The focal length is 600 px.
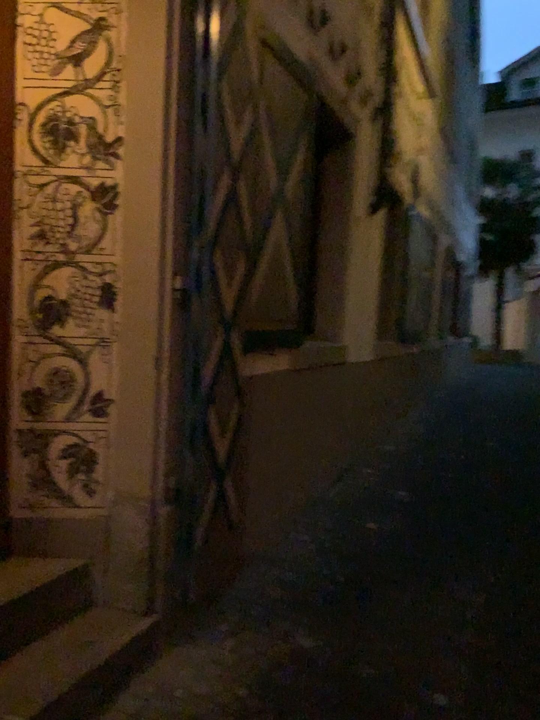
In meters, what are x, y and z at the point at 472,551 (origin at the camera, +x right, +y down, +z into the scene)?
(1.13, 1.11, 3.31)

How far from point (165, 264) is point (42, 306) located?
495mm

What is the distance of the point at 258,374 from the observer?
2.94 meters

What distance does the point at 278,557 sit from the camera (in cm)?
311

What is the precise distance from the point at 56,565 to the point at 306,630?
104 centimetres

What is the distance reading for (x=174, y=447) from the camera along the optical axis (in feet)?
7.43

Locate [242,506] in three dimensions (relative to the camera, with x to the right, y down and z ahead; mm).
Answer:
(-125, 713, 2756)

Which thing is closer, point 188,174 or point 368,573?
point 188,174

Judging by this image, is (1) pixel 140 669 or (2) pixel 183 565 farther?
(2) pixel 183 565

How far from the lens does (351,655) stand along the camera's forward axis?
2.31m

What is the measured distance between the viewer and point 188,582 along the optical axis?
231cm

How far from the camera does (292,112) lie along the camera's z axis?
3.08 meters

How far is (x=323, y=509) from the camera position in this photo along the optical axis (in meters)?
3.84

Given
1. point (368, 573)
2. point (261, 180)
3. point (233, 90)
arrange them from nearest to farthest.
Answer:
point (233, 90)
point (261, 180)
point (368, 573)

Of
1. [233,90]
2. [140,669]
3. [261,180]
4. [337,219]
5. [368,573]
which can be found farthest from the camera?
[337,219]

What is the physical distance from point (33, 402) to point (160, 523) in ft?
2.17

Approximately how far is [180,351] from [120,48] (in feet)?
3.67

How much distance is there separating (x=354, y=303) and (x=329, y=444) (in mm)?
1128

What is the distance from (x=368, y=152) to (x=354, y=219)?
1.77ft

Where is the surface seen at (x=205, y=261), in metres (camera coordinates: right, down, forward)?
(-0.24, -0.34, 2.23)

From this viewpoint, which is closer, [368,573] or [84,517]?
[84,517]

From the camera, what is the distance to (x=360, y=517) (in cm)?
373

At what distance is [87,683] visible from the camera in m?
1.87
